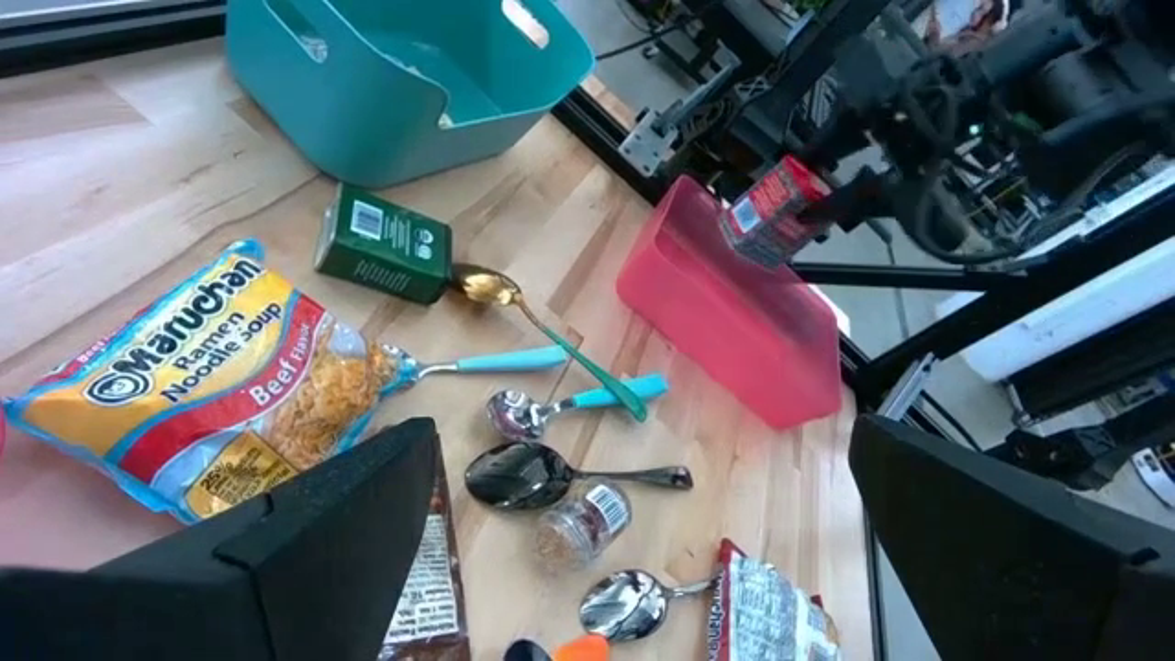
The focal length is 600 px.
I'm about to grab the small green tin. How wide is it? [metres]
About 0.082 meters, judging by the image.
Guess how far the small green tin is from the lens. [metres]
About 0.384 meters from the camera.
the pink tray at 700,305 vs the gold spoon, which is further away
I'd go with the pink tray.
